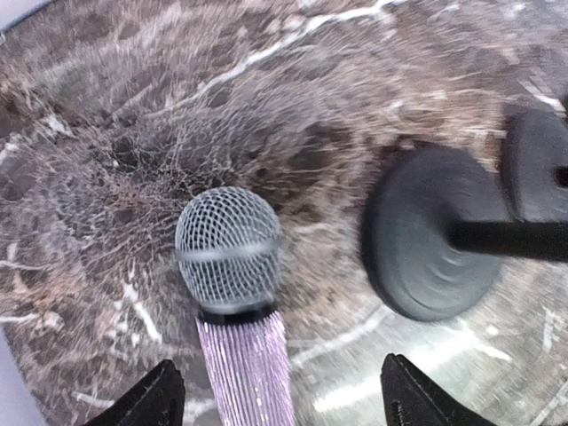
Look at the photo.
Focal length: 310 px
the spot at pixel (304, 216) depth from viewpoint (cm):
16.8
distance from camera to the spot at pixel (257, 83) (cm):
16.8
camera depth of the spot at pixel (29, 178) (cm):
15.7
